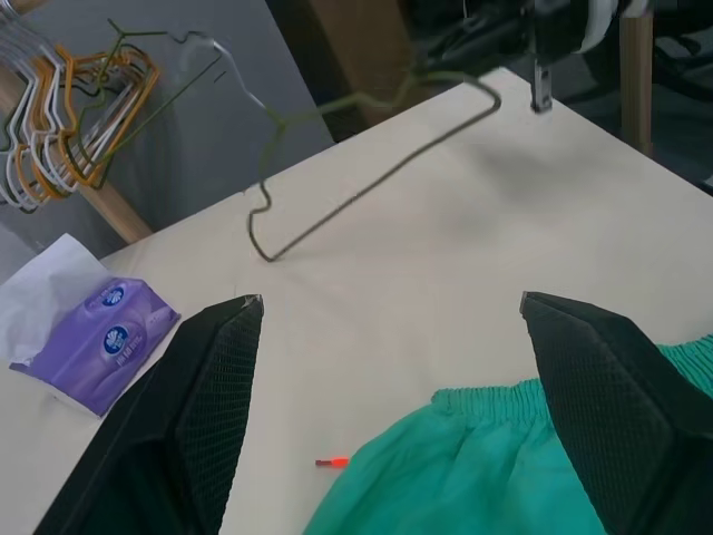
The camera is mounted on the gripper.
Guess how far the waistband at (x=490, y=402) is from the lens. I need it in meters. 0.220 m
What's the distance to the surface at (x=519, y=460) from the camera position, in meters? 0.190 m
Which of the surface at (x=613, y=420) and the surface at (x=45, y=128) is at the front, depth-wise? the surface at (x=613, y=420)
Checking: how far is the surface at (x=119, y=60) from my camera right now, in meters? 0.601 m
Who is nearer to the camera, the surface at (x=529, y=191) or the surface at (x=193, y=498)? the surface at (x=193, y=498)
